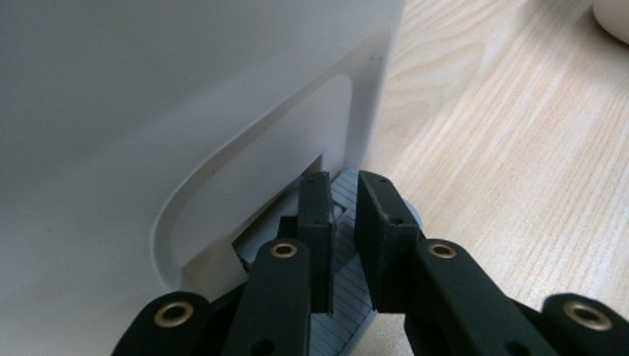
**Depth reading at the grey ribbed pedal (mm)? Leave out the unit.**
85

**How far away from the viewer does the surface at column 364, row 264 sit (mm)? Leave out the unit.**
87

